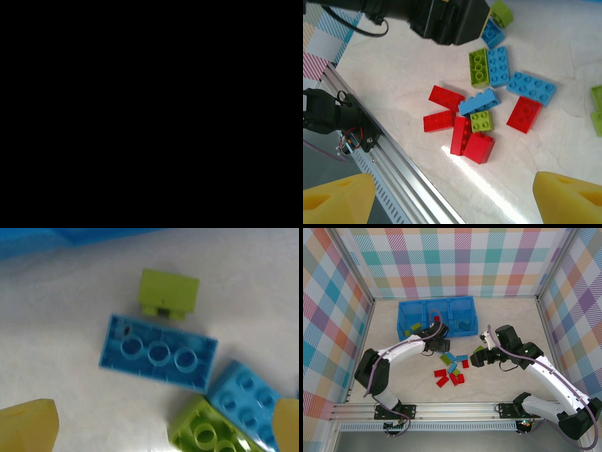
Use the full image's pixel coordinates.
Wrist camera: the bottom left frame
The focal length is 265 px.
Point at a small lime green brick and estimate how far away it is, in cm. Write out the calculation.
Location: (168, 293)
Edges: (138, 290), (196, 300)
Size in the image = √((196 - 138)² + (300 - 290)²) = 59 px
Actual size ≈ 3.2 cm
Depth = focal length · actual size / size in the image = 265 · 3.2 / 59 = 14.4 cm
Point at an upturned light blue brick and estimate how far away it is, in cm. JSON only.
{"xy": [158, 352], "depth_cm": 15.5}
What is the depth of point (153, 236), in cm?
17.4
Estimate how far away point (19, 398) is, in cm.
16.9
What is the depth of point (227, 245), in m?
0.176
